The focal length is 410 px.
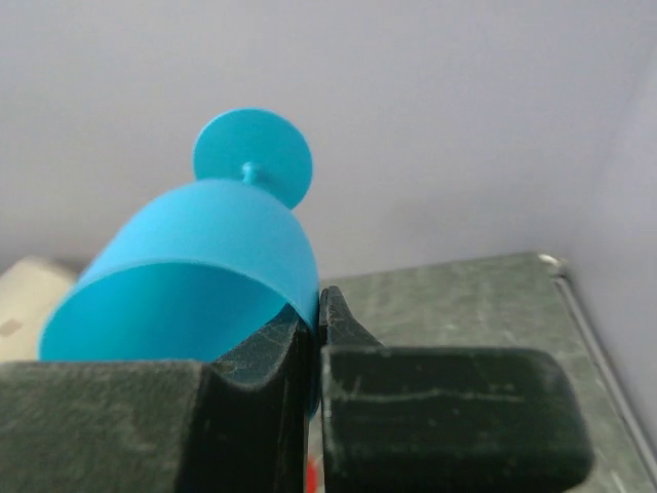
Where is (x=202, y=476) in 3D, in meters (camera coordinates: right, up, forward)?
(-0.011, -0.018, 0.032)

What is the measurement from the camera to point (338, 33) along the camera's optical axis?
456 millimetres

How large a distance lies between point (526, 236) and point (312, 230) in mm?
405

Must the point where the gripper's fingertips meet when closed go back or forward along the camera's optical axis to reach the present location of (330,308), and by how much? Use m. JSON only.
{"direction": "back", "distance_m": 0.034}

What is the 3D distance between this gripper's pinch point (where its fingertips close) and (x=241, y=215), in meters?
0.04

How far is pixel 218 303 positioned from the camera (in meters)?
0.17

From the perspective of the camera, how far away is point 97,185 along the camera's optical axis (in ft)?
2.03

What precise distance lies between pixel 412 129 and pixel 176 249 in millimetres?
507

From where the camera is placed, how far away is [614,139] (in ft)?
1.89

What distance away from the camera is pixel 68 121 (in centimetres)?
52.9

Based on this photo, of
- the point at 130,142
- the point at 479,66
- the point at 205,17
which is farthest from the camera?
the point at 130,142

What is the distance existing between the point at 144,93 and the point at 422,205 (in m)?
0.44

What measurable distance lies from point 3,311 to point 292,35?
0.59m

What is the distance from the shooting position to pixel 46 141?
551 millimetres

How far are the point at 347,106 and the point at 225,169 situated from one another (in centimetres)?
32.1

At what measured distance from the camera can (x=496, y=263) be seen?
800 millimetres

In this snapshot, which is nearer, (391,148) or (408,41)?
(408,41)

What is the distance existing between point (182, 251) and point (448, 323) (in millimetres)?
694

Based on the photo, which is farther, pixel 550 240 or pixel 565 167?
pixel 550 240

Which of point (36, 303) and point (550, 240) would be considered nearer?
point (36, 303)

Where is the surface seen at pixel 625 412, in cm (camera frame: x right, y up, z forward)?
(43.2, -25.2, 59.6)

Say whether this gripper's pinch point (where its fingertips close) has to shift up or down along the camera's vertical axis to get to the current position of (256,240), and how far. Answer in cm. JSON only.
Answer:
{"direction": "up", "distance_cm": 1.8}

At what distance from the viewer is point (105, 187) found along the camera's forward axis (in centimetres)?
62.2

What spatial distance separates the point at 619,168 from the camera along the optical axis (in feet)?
1.90

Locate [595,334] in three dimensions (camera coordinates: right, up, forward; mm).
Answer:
(445, -155, 685)

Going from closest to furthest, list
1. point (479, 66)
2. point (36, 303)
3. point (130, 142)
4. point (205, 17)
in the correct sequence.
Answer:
point (205, 17) → point (479, 66) → point (130, 142) → point (36, 303)

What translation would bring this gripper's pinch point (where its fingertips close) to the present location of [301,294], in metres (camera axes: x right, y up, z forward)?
(-0.007, 0.002, -0.032)
